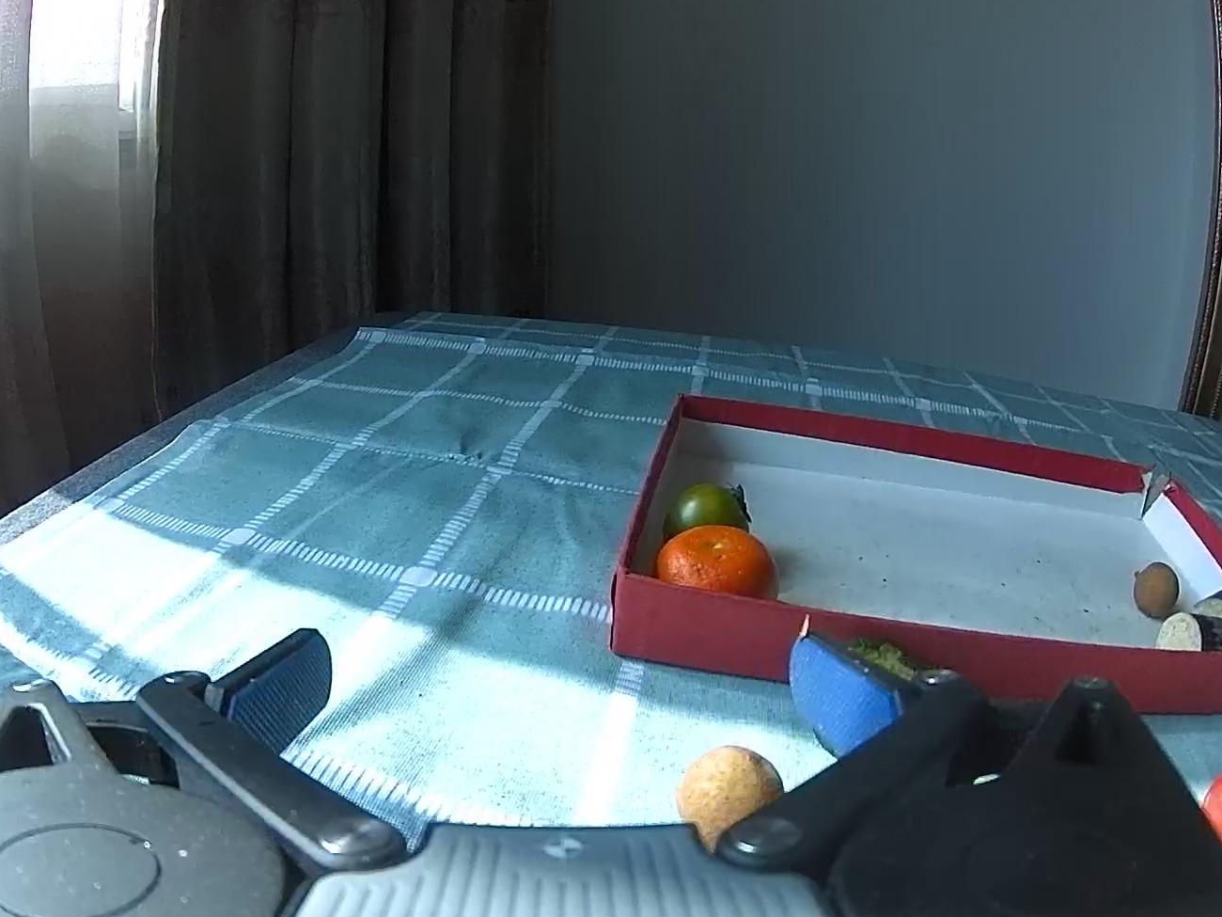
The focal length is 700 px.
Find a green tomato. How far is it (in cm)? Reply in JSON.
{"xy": [705, 508], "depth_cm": 27.1}
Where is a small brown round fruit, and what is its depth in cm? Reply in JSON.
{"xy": [1156, 590], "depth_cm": 23.7}
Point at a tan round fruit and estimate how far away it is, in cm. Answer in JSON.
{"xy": [728, 790], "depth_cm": 15.5}
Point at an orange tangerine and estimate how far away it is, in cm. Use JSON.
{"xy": [714, 560], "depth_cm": 23.3}
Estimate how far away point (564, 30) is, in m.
1.178
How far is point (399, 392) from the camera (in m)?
0.479
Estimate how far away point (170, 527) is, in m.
0.294
